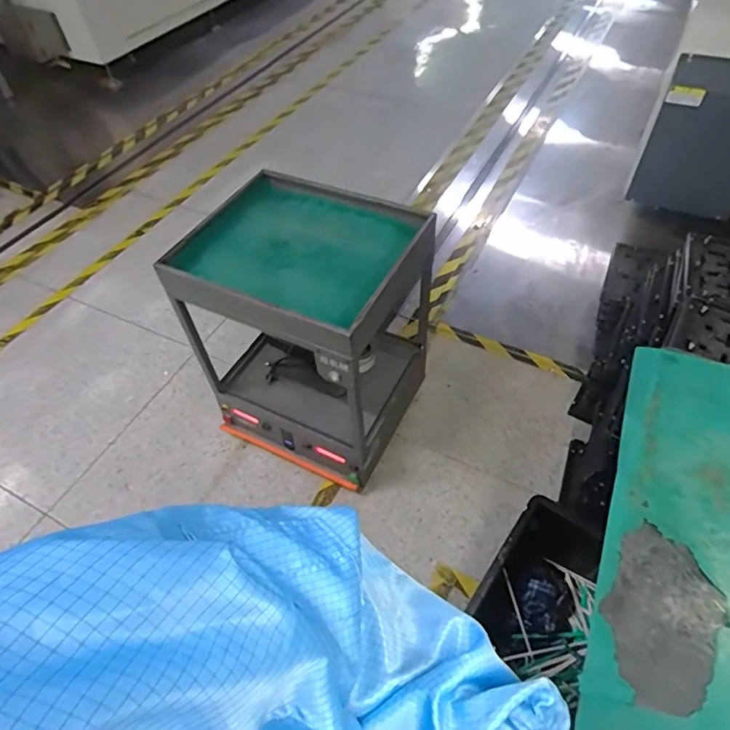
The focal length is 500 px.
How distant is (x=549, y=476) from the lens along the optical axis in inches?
48.48

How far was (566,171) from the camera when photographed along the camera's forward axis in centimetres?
202.7

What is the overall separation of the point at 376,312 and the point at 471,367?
0.695 meters

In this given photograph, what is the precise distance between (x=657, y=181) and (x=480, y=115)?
1.076 metres

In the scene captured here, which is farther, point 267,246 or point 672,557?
point 267,246

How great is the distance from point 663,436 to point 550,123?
2.307 m

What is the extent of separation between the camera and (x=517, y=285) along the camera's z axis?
5.463 ft

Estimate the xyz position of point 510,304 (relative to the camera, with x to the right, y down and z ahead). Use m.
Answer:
(0.468, -0.195, 1.609)

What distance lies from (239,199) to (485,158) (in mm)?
1440

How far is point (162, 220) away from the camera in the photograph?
1970 mm

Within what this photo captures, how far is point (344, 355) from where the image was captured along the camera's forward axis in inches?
33.59

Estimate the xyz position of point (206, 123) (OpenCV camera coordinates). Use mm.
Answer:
(-795, -1212, 2524)

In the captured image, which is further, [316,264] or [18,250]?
[18,250]

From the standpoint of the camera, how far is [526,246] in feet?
5.974

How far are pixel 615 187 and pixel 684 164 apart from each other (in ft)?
1.335

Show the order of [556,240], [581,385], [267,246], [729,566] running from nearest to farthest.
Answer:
[729,566] → [267,246] → [581,385] → [556,240]

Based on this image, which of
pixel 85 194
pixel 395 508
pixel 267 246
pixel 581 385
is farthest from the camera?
pixel 85 194

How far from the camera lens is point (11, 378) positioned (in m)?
1.479

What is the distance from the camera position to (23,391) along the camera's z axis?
4.786 feet

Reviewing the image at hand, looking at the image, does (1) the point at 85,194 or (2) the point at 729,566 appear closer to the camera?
(2) the point at 729,566

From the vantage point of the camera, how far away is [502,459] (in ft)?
4.234

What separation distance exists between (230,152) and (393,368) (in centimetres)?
159.7

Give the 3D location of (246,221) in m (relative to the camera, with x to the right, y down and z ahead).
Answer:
(-0.249, -0.301, 1.051)
